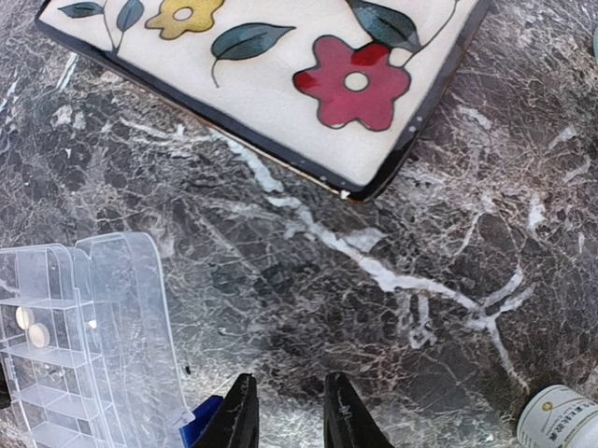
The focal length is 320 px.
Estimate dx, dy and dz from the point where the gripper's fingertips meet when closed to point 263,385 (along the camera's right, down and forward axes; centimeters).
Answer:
(-1.1, 1.0, 1.9)

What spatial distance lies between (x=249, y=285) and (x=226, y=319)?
0.016 m

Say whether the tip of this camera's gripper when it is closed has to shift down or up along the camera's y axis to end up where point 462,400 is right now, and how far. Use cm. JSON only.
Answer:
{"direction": "down", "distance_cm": 2.0}

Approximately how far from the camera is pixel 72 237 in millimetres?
124

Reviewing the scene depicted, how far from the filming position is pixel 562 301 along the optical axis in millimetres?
101

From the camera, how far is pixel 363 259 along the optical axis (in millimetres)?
111

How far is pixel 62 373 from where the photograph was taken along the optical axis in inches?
4.83

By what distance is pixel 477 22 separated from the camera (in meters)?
0.091

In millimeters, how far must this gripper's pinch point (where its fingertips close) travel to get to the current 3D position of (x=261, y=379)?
24

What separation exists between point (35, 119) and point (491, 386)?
25.7 cm

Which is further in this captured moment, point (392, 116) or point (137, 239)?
point (137, 239)

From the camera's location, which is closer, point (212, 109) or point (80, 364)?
point (212, 109)

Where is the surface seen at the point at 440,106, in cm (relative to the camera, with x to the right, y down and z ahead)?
(5.9, -4.6, 11.1)

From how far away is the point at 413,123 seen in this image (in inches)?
3.66

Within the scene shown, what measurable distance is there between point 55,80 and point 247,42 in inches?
4.54

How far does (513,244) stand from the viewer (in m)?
0.105

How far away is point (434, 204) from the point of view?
0.360 feet

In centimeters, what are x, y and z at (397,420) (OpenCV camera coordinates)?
(4.3, 7.8, 10.7)

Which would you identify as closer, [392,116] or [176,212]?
[392,116]

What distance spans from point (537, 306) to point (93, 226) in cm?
19.3

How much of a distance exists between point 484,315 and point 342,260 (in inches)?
2.42

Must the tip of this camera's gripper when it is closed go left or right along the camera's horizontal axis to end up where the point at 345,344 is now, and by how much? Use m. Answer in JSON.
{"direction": "right", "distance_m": 0.020}

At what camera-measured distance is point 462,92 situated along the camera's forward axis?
11.0cm

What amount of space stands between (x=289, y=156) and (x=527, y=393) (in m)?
0.142

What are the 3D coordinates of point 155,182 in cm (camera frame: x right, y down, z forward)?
(-5.4, -1.7, 12.1)
